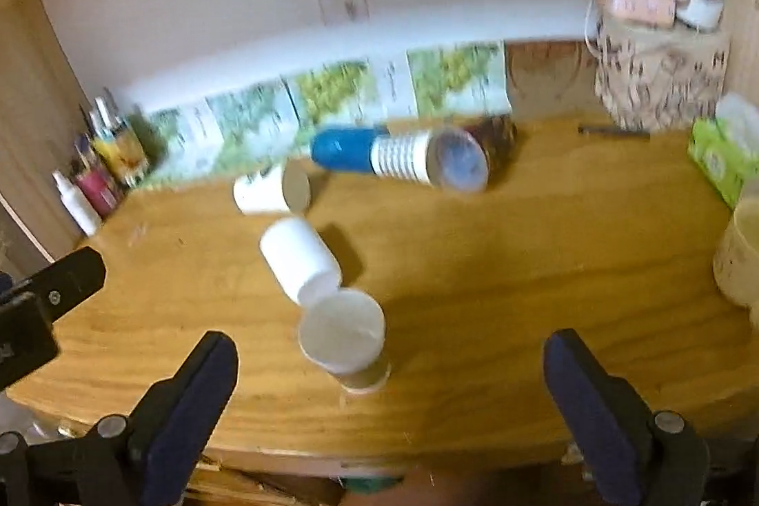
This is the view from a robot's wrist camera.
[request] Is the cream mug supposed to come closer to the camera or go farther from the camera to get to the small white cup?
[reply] farther
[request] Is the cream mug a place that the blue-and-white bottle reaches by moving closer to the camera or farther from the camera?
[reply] closer
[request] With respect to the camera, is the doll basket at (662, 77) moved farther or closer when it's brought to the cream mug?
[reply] closer
